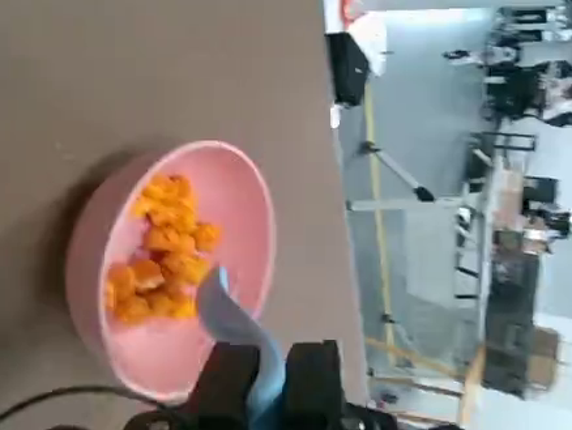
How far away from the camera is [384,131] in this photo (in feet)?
10.125

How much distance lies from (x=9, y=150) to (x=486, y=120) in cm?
647.3

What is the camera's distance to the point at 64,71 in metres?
0.245

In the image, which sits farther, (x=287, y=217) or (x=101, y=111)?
(x=287, y=217)

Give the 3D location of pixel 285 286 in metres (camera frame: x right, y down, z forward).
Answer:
(0.000, 0.068, 0.480)

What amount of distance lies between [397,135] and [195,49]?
10.193ft

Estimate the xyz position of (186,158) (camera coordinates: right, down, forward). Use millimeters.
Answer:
(-55, -31, 281)

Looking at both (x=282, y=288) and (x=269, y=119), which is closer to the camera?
(x=269, y=119)

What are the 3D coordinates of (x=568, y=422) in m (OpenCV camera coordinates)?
(2.324, 1.710, 4.042)

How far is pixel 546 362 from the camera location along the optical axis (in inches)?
106.39

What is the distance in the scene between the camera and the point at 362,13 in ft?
7.020

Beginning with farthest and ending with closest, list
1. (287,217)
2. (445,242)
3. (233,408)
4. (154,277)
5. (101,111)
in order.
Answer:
(445,242) → (287,217) → (154,277) → (101,111) → (233,408)

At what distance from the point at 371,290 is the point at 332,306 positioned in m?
2.611

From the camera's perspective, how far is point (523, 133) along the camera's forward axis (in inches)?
231.36

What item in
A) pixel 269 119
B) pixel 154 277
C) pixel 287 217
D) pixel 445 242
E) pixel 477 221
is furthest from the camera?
pixel 445 242

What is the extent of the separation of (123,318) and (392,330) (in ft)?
9.967

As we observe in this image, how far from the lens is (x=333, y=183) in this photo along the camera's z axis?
553 mm

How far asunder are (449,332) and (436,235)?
2.198ft

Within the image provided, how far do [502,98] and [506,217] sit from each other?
3.783 metres

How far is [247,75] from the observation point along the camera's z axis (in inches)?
14.92

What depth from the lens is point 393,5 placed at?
2019mm

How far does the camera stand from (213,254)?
330 mm

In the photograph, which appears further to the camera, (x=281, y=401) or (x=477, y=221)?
(x=477, y=221)
